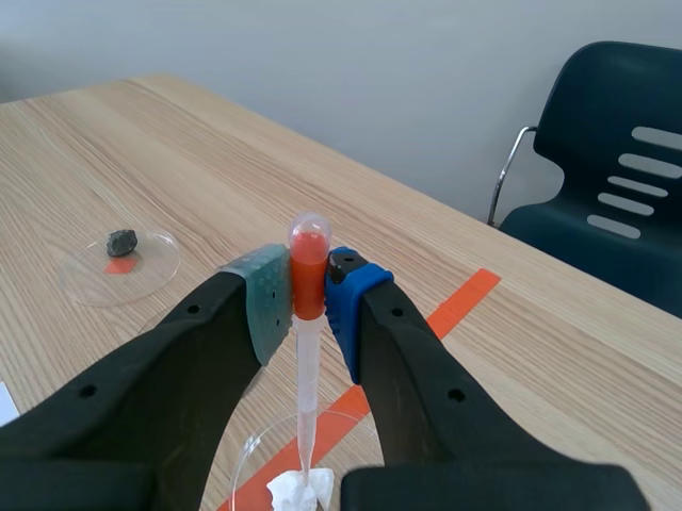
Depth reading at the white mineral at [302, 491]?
0.211 metres.
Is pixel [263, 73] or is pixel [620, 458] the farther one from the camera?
Pixel [263, 73].
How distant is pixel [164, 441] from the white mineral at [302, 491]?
0.168 metres.
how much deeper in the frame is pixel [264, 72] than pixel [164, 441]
0.858 metres.
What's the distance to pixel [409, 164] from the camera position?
1.030 metres.
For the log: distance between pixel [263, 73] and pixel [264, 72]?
0.004 metres.
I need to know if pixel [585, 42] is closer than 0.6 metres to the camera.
No.
